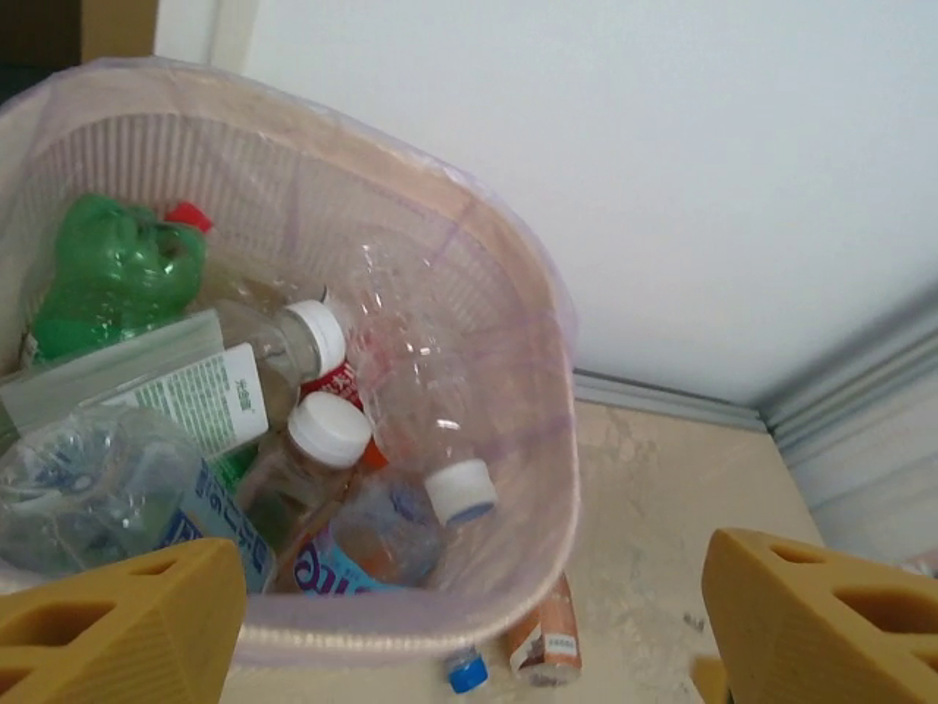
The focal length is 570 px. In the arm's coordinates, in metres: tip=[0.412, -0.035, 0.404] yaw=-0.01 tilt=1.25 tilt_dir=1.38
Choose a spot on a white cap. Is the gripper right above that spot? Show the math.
White cap: at (462, 489)
Going straight down, the gripper lands at: (309, 674)
Offset right in the image ≈ 0.067 m
Offset up in the image ≈ 0.093 m
Image right, in the arm's axes = (cos(yaw), sin(yaw)) = (cos(-0.01), sin(-0.01)) = (1.000, -0.010)
Image up, in the arm's axes = (-sin(yaw), cos(yaw)) = (0.010, 1.000)
Move = offset right × image right + offset up × image up = 0.067 × (1.000, -0.010) + 0.093 × (0.010, 1.000) = (0.068, 0.092) m
New position = tip + move = (0.412, -0.035) + (0.068, 0.092) = (0.480, 0.057) m
Distance to move = √(0.068² + 0.092²) = 0.114 m
Lined up (within 0.02 m)? 0.114 ≥ 0.02, so no
